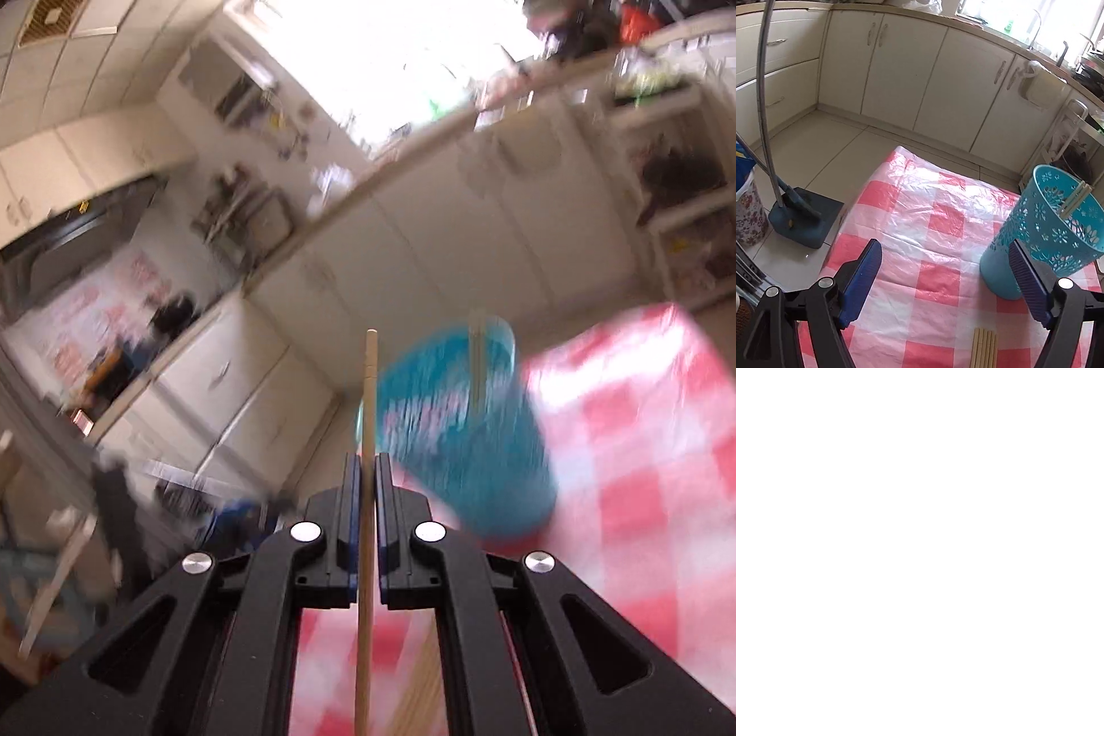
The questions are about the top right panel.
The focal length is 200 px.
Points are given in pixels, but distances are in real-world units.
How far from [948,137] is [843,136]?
63.8 cm

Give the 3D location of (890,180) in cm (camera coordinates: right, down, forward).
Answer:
(-5.1, -0.6, 34.5)

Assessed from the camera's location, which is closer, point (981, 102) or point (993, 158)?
point (981, 102)

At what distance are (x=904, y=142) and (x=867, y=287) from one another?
3.942 ft

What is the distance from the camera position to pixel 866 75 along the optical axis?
1067mm

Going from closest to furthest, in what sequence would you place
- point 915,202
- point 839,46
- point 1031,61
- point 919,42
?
point 915,202, point 1031,61, point 919,42, point 839,46

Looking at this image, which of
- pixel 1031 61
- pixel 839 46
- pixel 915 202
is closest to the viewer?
pixel 915 202

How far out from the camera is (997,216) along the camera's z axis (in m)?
0.36

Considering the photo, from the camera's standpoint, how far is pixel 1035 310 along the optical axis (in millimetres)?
65

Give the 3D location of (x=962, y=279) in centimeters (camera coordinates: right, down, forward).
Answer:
(5.4, 12.9, 25.0)

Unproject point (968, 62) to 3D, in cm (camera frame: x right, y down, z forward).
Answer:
(23.4, -63.1, 89.6)

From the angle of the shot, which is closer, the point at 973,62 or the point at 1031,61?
the point at 1031,61

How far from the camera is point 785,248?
0.60 metres

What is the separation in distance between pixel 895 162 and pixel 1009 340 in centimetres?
35.2

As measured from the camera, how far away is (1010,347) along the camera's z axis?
18.0cm

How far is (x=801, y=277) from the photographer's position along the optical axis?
21.56 inches

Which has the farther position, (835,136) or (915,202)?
(835,136)

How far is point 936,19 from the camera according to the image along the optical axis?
78.8cm

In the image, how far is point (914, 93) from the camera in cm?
108.2

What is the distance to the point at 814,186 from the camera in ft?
2.76

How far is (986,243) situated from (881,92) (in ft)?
3.57

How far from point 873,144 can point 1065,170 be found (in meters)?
1.08

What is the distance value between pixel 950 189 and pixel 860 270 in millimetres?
304
